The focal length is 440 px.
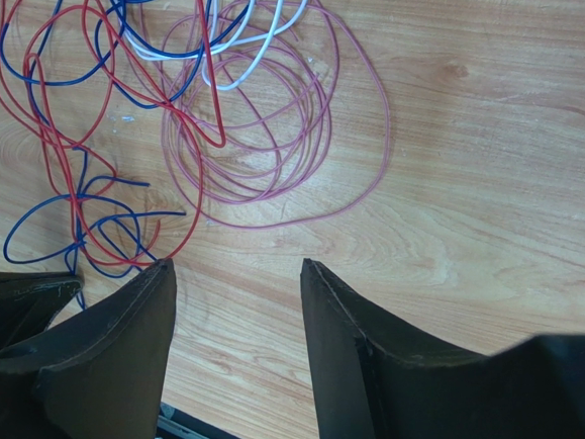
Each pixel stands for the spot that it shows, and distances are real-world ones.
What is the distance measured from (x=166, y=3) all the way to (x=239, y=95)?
2.45 inches

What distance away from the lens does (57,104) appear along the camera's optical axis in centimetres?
26.3

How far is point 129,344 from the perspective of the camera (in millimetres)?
86

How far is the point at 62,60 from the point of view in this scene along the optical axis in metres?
0.251

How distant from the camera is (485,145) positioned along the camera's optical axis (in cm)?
19.9

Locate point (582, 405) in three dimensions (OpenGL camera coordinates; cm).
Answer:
(2.1, -1.3, -3.4)

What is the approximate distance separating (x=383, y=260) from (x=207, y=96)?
0.126m

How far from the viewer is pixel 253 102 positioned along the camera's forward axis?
0.733 feet

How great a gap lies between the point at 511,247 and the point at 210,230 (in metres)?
0.155

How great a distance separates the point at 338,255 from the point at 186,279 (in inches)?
4.06

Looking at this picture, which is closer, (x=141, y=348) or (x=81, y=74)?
(x=141, y=348)

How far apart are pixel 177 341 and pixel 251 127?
161 millimetres

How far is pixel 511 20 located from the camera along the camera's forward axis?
181 millimetres

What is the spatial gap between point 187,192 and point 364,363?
0.656 feet

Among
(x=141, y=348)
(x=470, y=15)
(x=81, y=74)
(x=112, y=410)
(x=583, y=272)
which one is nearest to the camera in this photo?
(x=112, y=410)

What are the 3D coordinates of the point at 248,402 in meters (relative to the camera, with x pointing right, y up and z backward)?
(-0.031, -0.124, -0.295)

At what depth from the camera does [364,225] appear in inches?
8.96

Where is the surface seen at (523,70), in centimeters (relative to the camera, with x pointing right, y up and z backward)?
(9.2, 6.0, -18.5)

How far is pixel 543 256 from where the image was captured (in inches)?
8.15

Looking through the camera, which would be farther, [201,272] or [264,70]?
[201,272]

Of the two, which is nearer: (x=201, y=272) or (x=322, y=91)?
(x=322, y=91)

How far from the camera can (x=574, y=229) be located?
200 mm

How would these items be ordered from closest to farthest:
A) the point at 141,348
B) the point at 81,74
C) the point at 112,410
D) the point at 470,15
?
1. the point at 112,410
2. the point at 141,348
3. the point at 470,15
4. the point at 81,74
